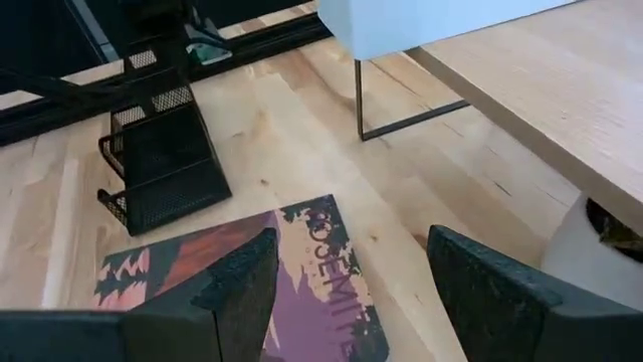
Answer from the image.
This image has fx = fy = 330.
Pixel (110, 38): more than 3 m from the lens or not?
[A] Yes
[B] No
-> [B]
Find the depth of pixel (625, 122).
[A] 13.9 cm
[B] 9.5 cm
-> [A]
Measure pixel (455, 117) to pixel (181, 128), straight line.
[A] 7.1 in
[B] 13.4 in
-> [B]
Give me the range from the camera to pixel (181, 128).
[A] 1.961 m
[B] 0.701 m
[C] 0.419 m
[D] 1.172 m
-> [C]
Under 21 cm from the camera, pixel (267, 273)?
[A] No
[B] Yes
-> [B]
